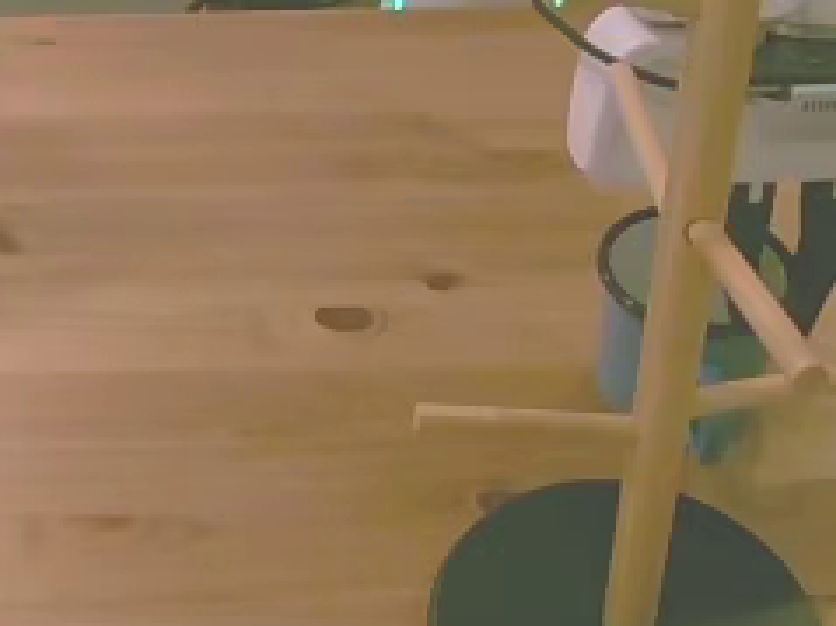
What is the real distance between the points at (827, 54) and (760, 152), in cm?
5.0
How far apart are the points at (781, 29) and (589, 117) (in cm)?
8.8
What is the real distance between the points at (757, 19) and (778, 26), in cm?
1.5
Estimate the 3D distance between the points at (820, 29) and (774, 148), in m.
0.058
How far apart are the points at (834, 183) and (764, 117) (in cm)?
5.2
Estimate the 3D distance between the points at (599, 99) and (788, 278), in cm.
14.8
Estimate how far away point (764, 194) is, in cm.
60.8
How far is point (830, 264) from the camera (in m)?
0.622
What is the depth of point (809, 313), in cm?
63.0
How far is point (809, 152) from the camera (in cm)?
59.4
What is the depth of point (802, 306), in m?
0.629
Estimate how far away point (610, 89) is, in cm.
57.5
